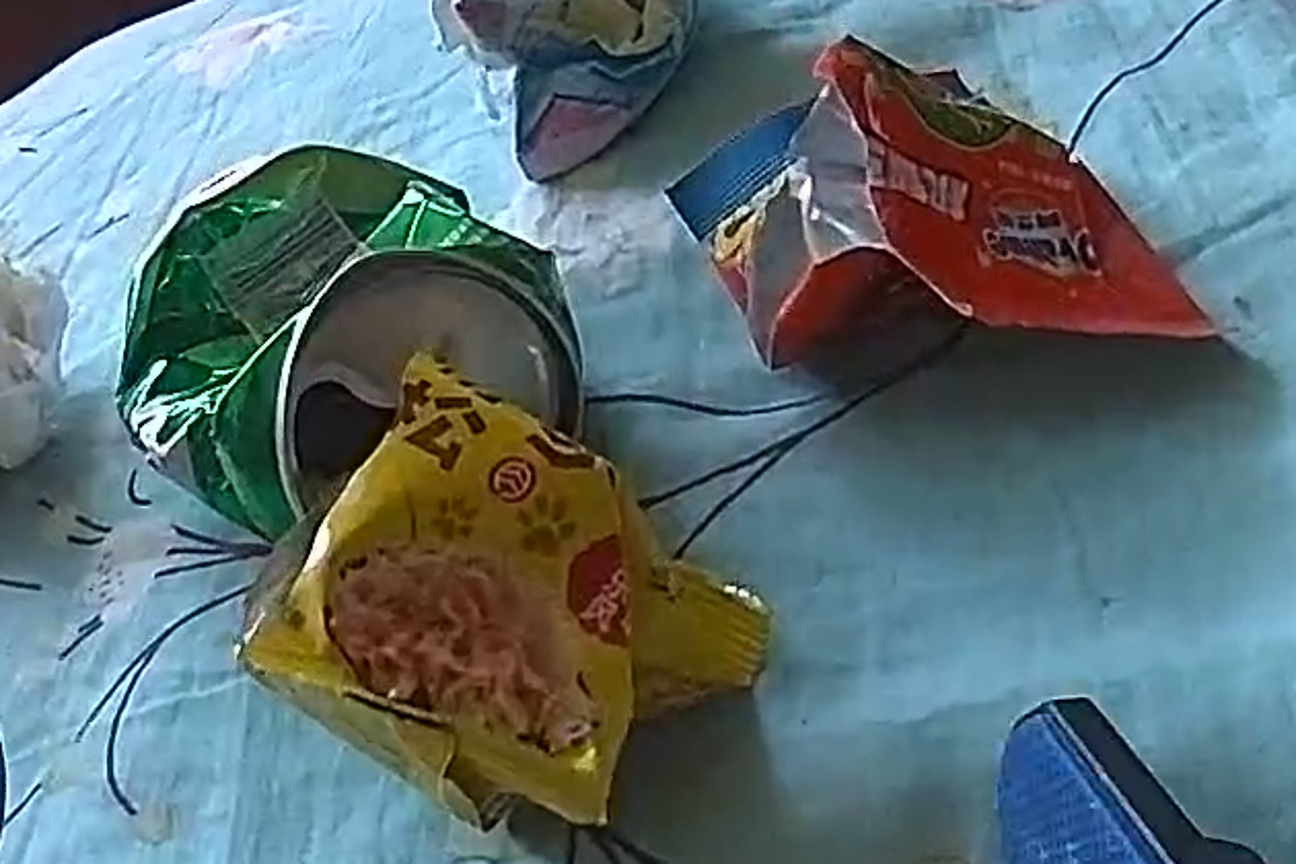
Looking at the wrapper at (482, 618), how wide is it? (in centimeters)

The wrapper at (482, 618): about 4.5 centimeters.

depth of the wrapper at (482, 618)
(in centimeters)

Approximately 14.8 centimeters.

